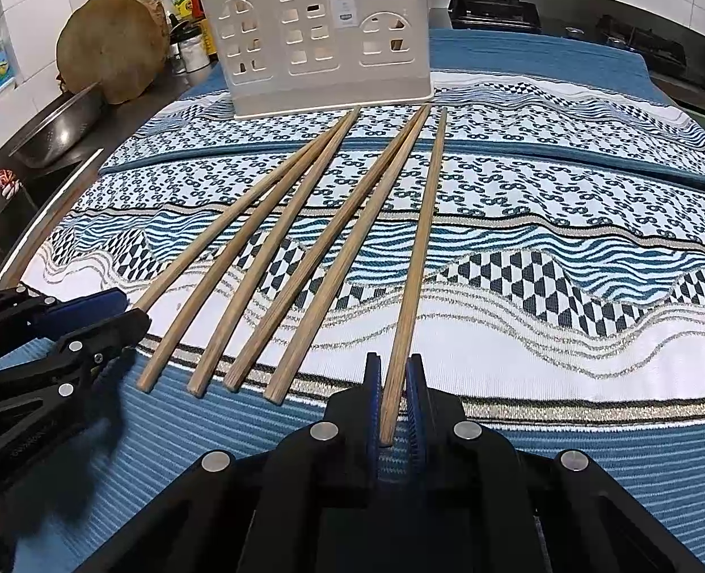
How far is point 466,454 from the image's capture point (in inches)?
2.71

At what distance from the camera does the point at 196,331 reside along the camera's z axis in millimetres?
159

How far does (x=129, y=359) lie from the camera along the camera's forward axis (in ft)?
0.511

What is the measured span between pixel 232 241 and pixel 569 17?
115.2 cm

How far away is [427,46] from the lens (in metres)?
0.227

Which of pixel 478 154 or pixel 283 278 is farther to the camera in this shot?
pixel 478 154

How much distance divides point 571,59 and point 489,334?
0.412 m

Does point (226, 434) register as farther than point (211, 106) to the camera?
No

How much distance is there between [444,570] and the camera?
0.273 feet

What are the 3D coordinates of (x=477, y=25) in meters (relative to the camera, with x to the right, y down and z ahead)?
(0.261, -0.577, 0.576)

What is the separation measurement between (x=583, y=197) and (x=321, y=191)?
16.0cm

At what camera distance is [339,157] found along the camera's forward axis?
0.229 metres

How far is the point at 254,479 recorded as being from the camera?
68 mm

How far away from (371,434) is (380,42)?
27.1 cm

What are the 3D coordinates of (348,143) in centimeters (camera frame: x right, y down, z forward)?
(-0.4, -10.1, 23.2)

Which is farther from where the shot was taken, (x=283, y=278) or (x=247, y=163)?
(x=247, y=163)

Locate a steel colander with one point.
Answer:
(59, 130)

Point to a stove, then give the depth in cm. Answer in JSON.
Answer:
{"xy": [640, 45], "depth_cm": 47.0}

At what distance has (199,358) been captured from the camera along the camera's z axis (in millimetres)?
149

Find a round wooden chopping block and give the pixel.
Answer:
(113, 45)
